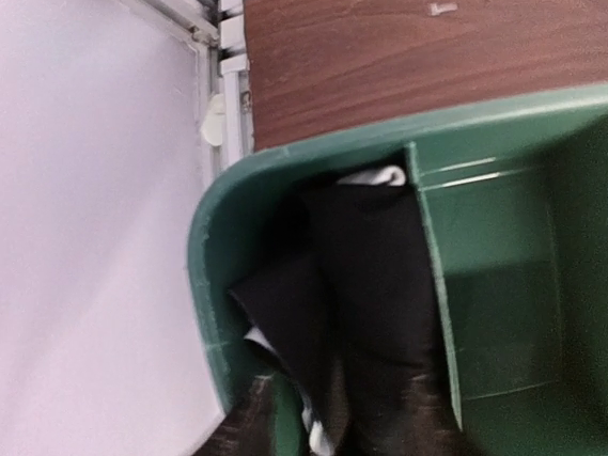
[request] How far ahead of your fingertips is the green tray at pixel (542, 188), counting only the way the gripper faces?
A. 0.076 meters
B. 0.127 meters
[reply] A. 0.076 meters
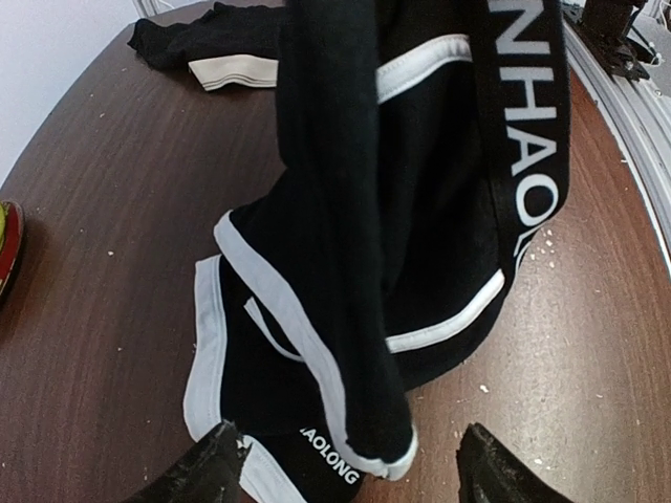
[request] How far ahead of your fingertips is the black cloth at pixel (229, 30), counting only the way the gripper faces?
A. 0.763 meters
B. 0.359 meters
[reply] B. 0.359 meters
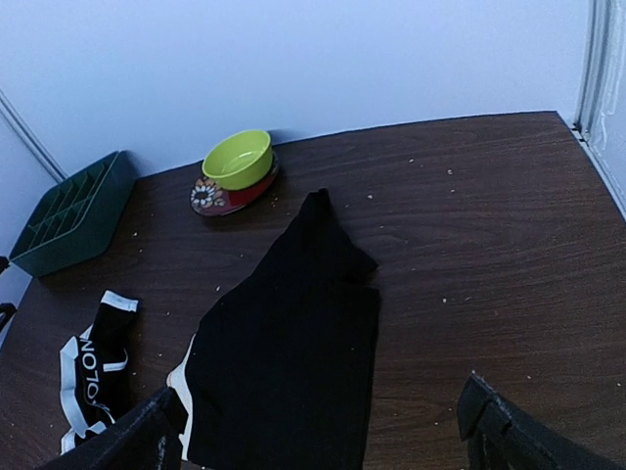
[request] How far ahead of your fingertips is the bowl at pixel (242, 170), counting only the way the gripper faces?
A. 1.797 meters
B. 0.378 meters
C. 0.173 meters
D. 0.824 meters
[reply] B. 0.378 meters
